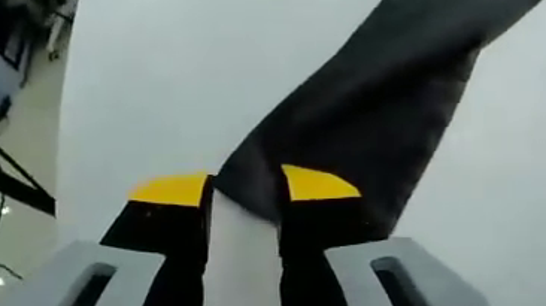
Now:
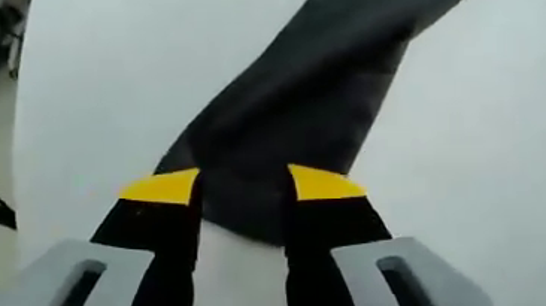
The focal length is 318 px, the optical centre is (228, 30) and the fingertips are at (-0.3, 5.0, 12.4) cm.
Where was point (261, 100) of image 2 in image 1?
[345, 97]
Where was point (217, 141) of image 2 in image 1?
[302, 134]
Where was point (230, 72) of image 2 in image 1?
[304, 69]
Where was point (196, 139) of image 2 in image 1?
[271, 133]
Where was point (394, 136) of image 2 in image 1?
[464, 145]
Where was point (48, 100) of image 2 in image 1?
[97, 91]
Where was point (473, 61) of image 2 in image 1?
[537, 75]
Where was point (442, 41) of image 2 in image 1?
[510, 52]
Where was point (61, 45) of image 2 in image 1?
[111, 35]
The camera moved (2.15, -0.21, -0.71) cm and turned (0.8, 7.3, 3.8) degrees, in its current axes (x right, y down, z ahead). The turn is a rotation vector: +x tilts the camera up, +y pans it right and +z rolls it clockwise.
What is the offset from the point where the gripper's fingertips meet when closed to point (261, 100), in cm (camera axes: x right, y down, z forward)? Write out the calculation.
Match in image 1: (345, 97)
Lens distortion: too large to triangulate
Depth by eye ≈ 17.3 cm
Right of the camera = (x − centre x) × depth ÷ focal length = (261 − 228) × 17.3 ÷ 318 = 1.8 cm
Down from the camera = (y − centre y) × depth ÷ focal length = (100 − 30) × 17.3 ÷ 318 = 3.8 cm
From the fingertips = (right, down, depth) − fingertips = (1.8, 3.8, 17.3) − (-0.3, 5.0, 12.4) = (2.1, -1.2, 4.9) cm
Would closing now pinch that exact spot? no
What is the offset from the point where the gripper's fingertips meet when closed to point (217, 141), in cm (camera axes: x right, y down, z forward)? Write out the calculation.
Match in image 1: (302, 134)
Lens distortion: too large to triangulate
Depth by eye ≈ 16.4 cm
Right of the camera ≈ -0.6 cm
Down from the camera ≈ 5.9 cm
From the fingertips = (right, down, depth) − fingertips = (-0.6, 5.9, 16.4) − (-0.3, 5.0, 12.4) = (-0.3, 0.9, 4.0) cm
Would closing now pinch that exact spot? no
